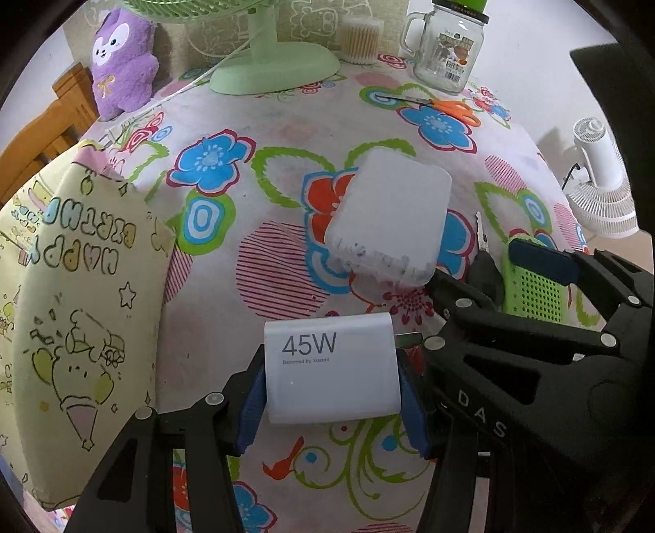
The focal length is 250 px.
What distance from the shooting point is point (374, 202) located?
12.6 centimetres

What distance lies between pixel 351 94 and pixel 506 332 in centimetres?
26.5

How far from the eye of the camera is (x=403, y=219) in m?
0.12

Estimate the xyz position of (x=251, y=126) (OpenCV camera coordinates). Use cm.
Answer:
(-7.1, -14.5, 18.7)

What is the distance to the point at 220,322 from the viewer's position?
131 mm

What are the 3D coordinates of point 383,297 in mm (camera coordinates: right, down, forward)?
(30, 6, 139)

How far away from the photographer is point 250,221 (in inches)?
5.98

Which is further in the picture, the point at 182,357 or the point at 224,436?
the point at 182,357

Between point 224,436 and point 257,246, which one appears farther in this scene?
point 257,246

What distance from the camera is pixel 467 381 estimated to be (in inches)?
2.39

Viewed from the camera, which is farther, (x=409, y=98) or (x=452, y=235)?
(x=409, y=98)

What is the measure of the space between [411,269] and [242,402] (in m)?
0.09

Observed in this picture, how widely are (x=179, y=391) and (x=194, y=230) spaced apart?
4.06 inches

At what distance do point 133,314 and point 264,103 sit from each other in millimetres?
228

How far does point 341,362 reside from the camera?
0.325ft

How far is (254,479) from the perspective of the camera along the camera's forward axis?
4.03 inches

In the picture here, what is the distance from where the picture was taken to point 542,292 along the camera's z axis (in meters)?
0.14
